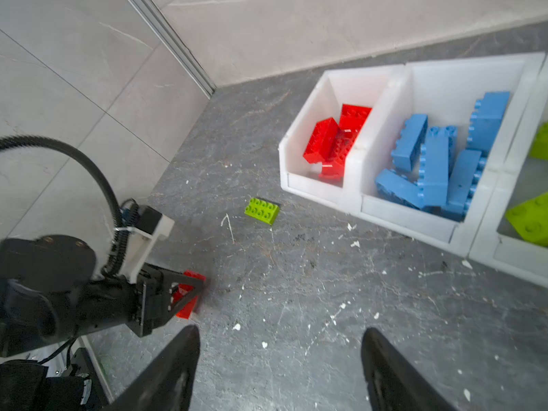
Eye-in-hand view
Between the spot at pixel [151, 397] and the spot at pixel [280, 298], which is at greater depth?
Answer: spot at pixel [280, 298]
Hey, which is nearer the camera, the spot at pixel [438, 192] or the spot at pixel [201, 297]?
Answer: spot at pixel [438, 192]
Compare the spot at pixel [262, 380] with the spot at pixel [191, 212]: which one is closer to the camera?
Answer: spot at pixel [262, 380]
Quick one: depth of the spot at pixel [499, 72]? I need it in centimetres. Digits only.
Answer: 22.3
